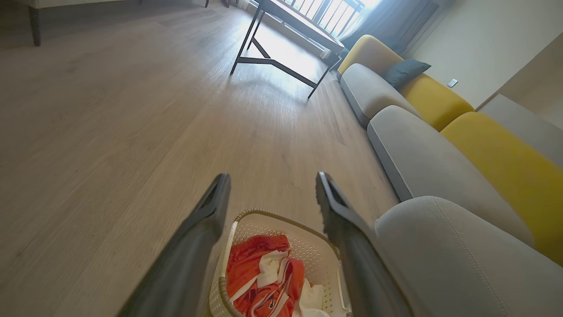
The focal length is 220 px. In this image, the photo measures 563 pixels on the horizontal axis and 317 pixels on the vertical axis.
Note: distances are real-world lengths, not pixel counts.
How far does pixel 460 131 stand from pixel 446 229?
1.548 meters

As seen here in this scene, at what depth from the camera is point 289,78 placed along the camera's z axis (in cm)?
192.9

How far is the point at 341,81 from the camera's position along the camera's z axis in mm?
2742

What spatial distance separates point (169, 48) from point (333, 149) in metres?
1.132

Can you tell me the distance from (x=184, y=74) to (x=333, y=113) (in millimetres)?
1210

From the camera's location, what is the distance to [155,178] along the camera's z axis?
0.626 metres

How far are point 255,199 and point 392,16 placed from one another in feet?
12.638

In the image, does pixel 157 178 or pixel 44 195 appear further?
pixel 157 178

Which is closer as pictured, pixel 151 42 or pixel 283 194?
pixel 283 194

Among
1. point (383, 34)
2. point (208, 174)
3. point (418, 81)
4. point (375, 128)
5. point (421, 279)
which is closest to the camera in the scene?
point (421, 279)

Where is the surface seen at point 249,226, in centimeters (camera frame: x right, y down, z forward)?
(-7.7, 19.0, 54.7)

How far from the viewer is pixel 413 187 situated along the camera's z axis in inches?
45.77

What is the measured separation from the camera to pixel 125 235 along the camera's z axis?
48.6cm

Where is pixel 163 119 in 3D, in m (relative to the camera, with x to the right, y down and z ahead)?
(-0.437, -0.123, 0.812)

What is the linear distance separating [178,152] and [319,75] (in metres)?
2.248

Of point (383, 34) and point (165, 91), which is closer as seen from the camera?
point (165, 91)

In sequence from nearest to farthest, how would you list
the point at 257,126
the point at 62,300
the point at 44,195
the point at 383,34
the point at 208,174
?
the point at 62,300 < the point at 44,195 < the point at 208,174 < the point at 257,126 < the point at 383,34

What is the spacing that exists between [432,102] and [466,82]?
567 millimetres

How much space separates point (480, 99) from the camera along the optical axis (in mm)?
1970

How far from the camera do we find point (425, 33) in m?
3.243

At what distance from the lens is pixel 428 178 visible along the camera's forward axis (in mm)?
1113

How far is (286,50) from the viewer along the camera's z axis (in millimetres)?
2710

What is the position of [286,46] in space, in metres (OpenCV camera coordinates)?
(0.088, -1.417, 2.915)
